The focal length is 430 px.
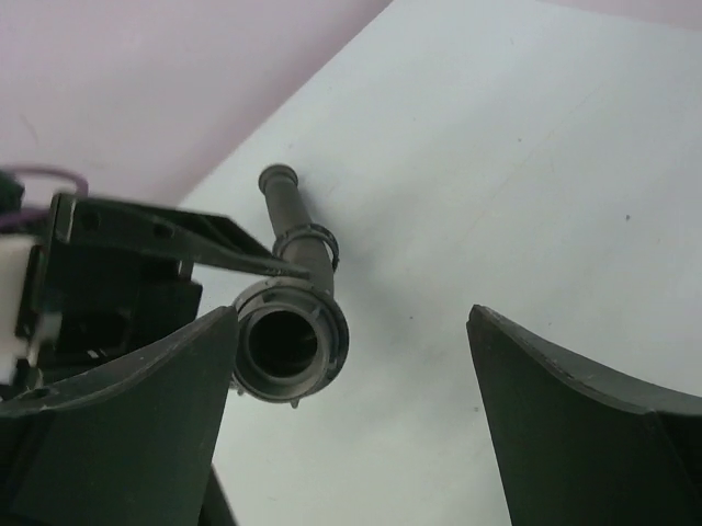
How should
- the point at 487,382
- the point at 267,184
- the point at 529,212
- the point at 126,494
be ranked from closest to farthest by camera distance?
the point at 126,494, the point at 487,382, the point at 529,212, the point at 267,184

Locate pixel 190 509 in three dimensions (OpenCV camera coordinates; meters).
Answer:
(-0.042, 0.062, 0.108)

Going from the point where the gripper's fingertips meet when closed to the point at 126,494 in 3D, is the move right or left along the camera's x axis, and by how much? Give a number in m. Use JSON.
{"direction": "left", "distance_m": 0.042}

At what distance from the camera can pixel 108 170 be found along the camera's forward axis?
0.689m

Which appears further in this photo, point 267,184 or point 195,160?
point 195,160

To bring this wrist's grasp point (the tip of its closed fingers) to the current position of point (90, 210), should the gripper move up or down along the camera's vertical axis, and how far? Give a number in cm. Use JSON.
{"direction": "up", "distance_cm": 4.3}

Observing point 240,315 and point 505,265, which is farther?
point 505,265

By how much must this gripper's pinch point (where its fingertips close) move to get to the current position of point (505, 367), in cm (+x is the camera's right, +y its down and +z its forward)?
(4.1, 1.1, -3.5)

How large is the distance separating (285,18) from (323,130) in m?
0.223

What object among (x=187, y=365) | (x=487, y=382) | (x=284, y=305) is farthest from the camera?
(x=284, y=305)

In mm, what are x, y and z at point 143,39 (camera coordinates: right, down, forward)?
(-310, -328, 617)

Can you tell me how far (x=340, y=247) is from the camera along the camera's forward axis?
20.80 inches

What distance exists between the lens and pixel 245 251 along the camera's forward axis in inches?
10.50

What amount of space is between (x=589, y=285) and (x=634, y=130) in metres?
0.179

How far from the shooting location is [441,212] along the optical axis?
0.487m

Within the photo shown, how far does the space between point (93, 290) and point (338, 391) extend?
0.267 meters

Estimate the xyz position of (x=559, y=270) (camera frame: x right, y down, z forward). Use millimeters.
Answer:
(190, 4, 397)

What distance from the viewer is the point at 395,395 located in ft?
1.344

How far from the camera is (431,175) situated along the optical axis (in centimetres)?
51.9

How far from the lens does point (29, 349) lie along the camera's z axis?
215 mm

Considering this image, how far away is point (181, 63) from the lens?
66.0cm

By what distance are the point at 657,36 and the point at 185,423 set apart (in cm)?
60.1

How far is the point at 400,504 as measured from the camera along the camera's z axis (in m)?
0.361

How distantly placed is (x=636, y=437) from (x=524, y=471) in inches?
1.88

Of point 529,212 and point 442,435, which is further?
point 529,212

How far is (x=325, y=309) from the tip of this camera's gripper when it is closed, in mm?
74

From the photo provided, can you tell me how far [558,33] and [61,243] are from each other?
59.1cm
